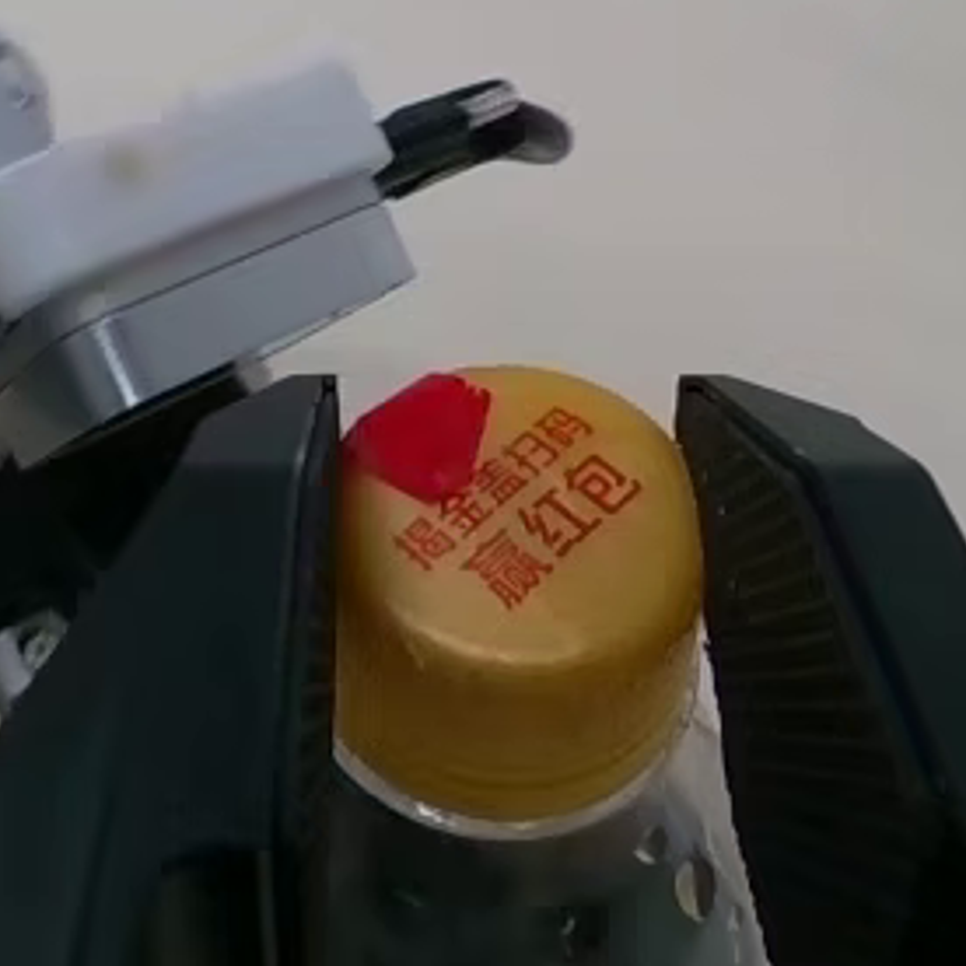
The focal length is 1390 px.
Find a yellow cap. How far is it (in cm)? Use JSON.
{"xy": [519, 607], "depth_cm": 8.6}
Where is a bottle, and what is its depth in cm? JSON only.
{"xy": [544, 957], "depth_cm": 10.4}
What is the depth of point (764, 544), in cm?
8.3
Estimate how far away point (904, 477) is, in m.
0.078
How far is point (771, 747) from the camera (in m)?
0.080
